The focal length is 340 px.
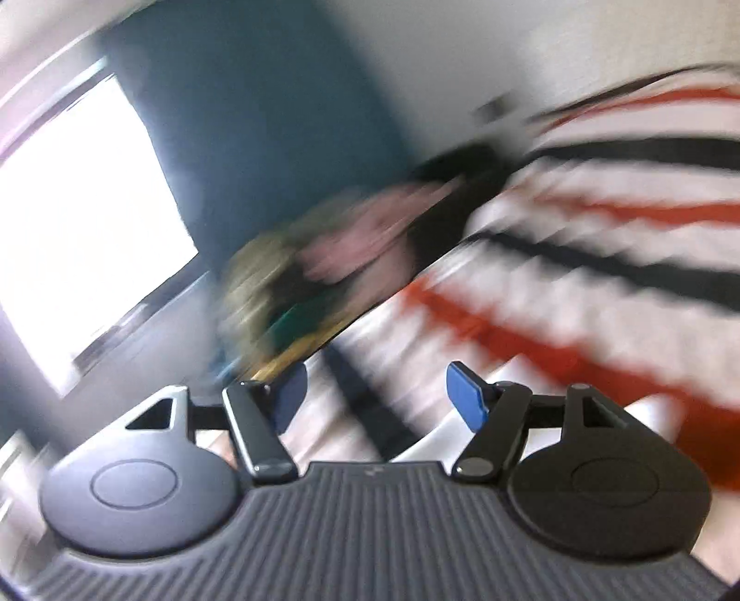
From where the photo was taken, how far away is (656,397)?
0.24 metres

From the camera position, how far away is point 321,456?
16.50 inches

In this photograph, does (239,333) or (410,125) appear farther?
(410,125)

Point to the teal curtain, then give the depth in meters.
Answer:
(259, 120), 1.535 meters

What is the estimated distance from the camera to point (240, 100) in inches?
58.09

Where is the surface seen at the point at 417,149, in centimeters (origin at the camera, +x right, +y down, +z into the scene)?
(22.7, -83.5, 190.3)

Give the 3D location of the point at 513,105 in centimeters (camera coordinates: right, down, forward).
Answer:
(54.8, -76.3, 119.0)

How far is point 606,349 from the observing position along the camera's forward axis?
32.6 cm

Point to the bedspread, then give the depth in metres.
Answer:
[578,259], 0.475 metres

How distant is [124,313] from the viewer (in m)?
1.45

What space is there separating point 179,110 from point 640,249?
1887mm

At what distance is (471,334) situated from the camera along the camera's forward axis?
48.5cm

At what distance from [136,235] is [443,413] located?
73.40 inches

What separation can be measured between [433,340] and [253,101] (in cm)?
161.8

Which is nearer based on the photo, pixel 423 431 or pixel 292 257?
pixel 423 431

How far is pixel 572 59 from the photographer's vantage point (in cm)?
78.3

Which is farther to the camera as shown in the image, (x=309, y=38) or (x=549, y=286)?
(x=309, y=38)

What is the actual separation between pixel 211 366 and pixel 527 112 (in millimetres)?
1771

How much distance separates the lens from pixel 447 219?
1.16m
